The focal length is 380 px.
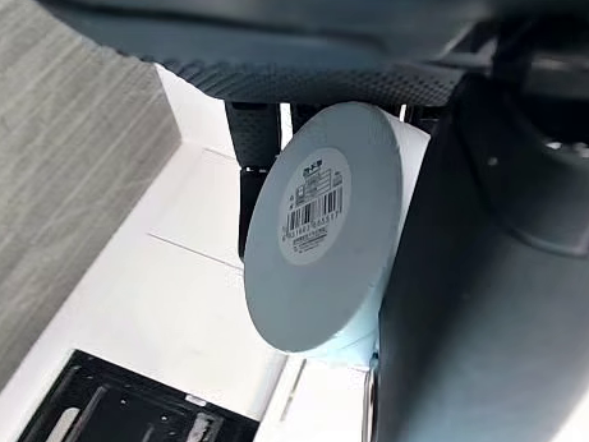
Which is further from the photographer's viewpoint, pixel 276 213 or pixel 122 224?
pixel 122 224

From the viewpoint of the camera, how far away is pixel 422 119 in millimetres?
120

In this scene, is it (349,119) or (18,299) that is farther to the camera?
(18,299)

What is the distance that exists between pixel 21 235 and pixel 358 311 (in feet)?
4.13

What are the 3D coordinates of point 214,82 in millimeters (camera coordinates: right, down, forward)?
(-20, -36, 102)

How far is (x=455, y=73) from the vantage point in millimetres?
83

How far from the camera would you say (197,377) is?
1.21 meters

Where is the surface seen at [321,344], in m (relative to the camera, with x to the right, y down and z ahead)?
(0.006, 0.025, 0.076)

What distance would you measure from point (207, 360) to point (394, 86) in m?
1.27

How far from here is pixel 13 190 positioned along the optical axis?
1034mm

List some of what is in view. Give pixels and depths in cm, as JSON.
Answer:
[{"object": "sticker", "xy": [313, 207], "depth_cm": 9.3}]

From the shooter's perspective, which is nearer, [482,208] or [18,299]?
[482,208]

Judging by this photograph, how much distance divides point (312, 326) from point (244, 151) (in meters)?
0.08

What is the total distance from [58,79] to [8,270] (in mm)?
513

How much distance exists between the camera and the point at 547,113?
0.04 meters

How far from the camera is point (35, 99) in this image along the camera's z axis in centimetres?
99.0

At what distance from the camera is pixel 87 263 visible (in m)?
1.38

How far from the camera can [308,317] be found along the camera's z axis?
0.08 meters
